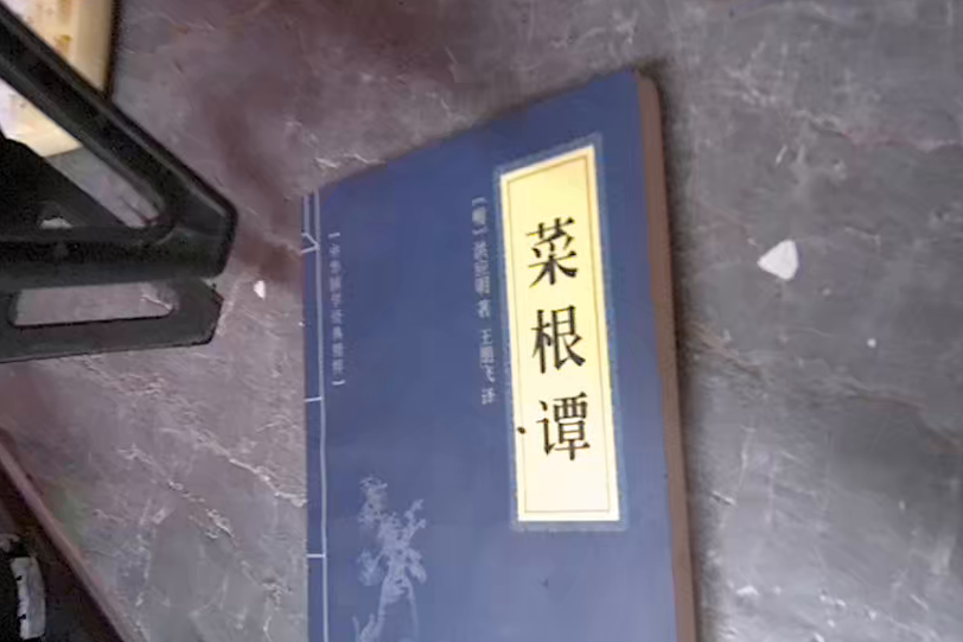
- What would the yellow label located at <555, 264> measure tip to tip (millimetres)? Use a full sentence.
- In real life, the yellow label located at <555, 264> is about 92 mm long.
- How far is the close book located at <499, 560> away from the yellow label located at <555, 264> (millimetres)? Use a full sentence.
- Taking depth into account, the close book located at <499, 560> and the yellow label located at <555, 264> are 79 mm apart.
